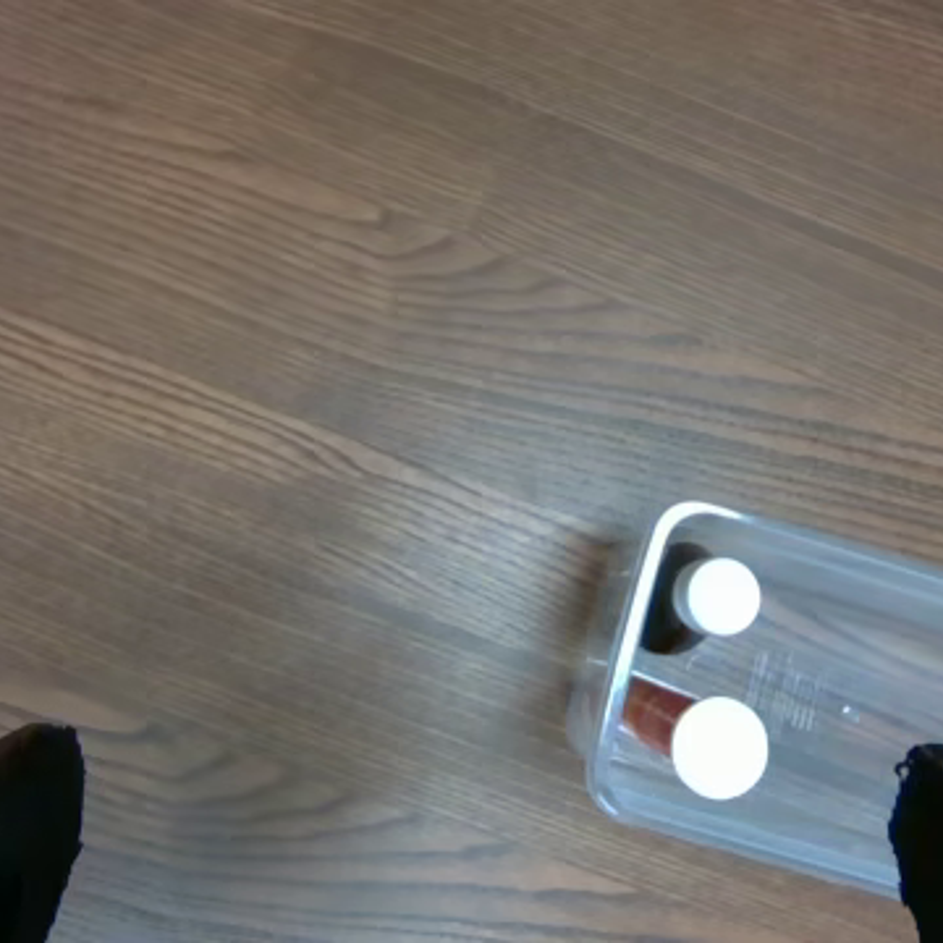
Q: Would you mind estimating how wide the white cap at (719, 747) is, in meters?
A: 0.034 m
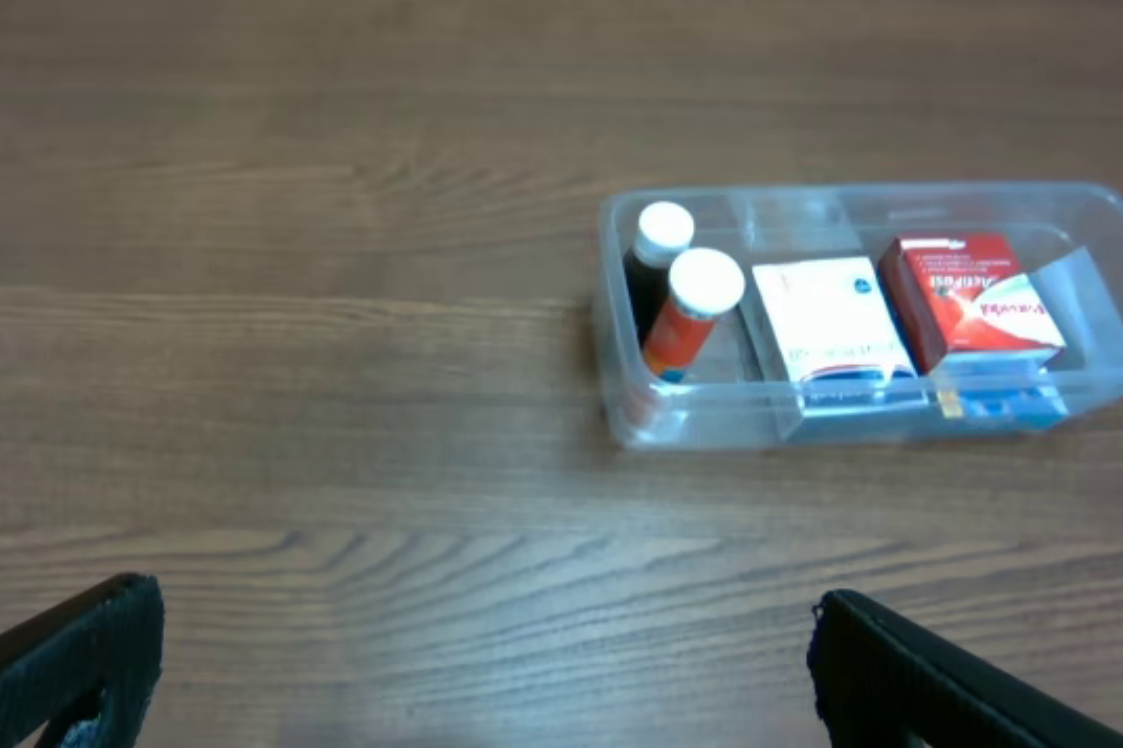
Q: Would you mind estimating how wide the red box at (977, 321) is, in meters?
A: 0.075 m
